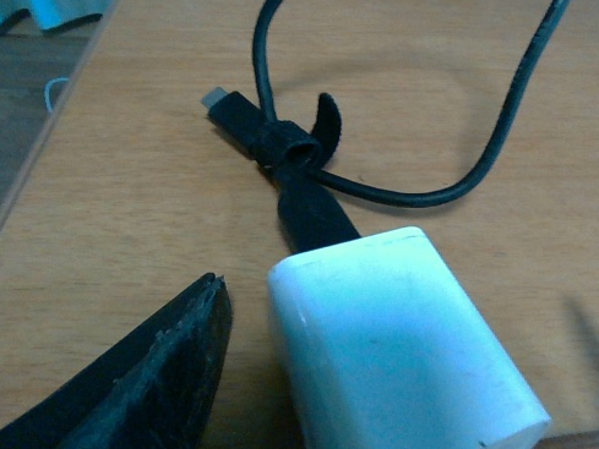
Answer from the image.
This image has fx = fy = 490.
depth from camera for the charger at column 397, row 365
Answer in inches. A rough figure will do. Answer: 3
